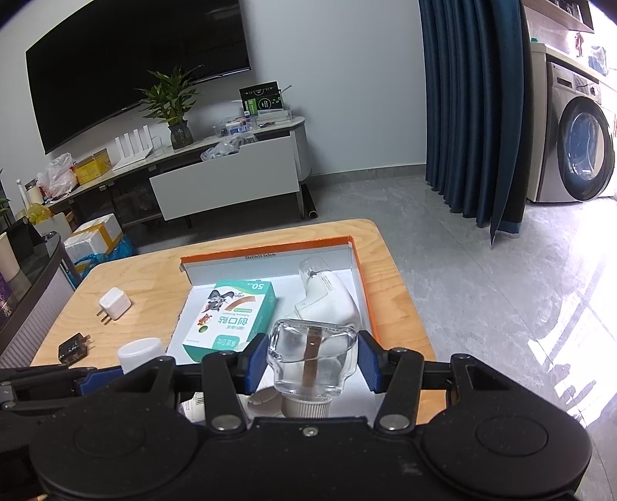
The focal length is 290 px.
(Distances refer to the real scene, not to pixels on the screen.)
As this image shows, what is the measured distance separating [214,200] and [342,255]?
91.0 cm

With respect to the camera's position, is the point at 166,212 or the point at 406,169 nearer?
the point at 166,212

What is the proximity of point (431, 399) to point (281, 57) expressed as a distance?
1502 mm

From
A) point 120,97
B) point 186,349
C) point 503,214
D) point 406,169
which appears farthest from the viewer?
point 406,169

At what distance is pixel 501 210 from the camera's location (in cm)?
86.7

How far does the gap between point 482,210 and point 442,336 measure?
0.649 m

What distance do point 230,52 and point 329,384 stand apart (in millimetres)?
1476

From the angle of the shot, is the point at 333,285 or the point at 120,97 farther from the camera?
the point at 120,97

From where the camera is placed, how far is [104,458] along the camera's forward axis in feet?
0.117

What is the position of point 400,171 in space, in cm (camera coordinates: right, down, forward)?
(53.6, -58.4, 158.1)

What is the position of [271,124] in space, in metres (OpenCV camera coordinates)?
(-0.168, -0.630, 1.124)

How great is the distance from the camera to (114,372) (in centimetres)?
13.5

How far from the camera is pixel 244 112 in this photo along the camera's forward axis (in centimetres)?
124.1

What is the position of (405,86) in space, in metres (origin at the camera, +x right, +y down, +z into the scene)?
(0.506, -0.978, 1.240)

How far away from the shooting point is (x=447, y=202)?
1262mm

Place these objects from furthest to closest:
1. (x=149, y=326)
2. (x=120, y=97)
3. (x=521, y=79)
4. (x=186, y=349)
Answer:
(x=120, y=97), (x=521, y=79), (x=149, y=326), (x=186, y=349)

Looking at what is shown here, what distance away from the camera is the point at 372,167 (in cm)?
156.6

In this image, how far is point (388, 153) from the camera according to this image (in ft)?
4.966

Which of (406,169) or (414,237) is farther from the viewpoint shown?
(406,169)

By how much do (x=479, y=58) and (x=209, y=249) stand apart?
1.143 m

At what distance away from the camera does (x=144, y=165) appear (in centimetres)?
105.2

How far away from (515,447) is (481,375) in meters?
0.039

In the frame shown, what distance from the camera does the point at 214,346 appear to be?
0.251 metres
